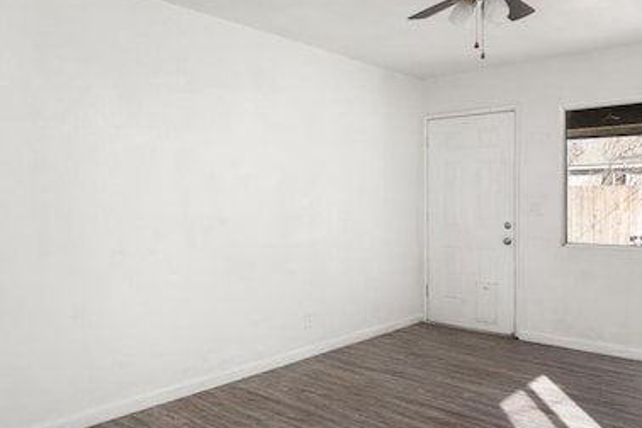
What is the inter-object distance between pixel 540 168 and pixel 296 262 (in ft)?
7.87

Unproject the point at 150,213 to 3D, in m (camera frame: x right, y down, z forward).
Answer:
(-1.09, -0.01, 3.62)

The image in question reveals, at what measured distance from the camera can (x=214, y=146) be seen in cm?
398

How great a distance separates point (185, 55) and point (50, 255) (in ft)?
5.12

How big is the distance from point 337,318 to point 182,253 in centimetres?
172

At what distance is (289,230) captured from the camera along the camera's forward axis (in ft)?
14.9

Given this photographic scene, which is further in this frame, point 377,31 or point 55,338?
point 377,31

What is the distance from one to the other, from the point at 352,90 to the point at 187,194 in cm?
202

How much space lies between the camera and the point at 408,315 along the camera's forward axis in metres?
5.76

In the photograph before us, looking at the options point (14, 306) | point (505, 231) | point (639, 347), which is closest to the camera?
point (14, 306)

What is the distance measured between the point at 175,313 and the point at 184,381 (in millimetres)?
471

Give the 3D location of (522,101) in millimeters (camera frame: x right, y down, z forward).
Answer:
(1895, -1063, 5063)

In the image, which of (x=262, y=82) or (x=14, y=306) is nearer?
(x=14, y=306)

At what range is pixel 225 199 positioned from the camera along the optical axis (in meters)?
4.05

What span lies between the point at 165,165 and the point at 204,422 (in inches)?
64.1

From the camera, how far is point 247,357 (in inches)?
166

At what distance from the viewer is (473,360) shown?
14.6 feet

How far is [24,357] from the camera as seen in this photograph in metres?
3.09

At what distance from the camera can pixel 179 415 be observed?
3478 millimetres

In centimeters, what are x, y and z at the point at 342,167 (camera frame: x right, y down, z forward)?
(20, -43, 502)

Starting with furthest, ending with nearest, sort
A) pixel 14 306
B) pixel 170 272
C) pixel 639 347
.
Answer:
pixel 639 347 > pixel 170 272 > pixel 14 306

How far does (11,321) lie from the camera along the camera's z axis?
9.98ft

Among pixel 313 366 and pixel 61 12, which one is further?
pixel 313 366
